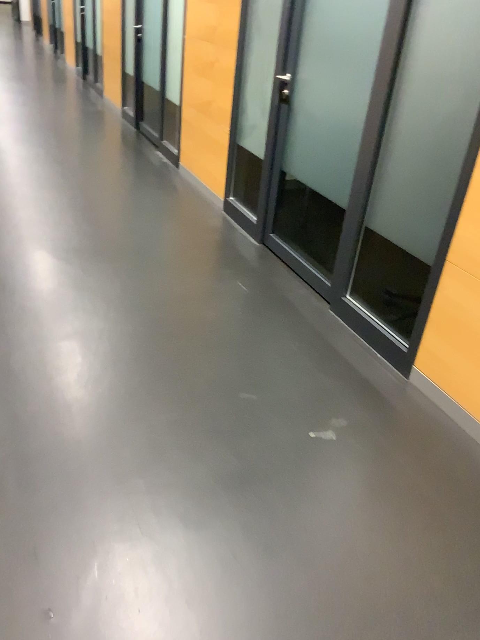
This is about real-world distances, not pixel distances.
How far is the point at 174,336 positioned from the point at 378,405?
96 centimetres

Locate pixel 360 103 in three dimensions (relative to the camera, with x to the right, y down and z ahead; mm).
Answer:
(588, -1055, 2704)

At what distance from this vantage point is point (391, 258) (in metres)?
3.66

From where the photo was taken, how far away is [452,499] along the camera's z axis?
74.3 inches

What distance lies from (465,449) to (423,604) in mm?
723

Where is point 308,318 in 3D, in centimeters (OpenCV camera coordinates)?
(35, -1, 286)

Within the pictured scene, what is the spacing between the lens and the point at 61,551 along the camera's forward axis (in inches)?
61.3

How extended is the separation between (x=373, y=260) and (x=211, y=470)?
2.16 meters

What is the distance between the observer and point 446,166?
7.02 ft

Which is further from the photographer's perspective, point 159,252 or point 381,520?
point 159,252

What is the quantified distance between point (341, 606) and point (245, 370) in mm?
1085

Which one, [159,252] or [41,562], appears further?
[159,252]

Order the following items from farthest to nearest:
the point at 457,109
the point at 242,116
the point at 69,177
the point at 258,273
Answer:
the point at 69,177, the point at 242,116, the point at 258,273, the point at 457,109

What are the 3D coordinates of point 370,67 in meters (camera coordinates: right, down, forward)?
(0.59, -1.15, 2.51)

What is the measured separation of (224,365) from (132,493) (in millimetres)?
800

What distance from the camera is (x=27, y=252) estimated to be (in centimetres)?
318

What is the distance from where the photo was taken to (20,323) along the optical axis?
2524 millimetres

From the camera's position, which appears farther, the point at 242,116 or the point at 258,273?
the point at 242,116

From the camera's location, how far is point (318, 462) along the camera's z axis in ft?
6.48

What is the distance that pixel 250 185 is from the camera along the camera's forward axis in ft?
13.1

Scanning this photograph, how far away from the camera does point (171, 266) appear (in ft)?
10.6

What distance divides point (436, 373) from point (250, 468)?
0.94 metres

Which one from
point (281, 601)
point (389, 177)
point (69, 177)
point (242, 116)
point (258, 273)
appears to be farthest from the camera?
point (69, 177)
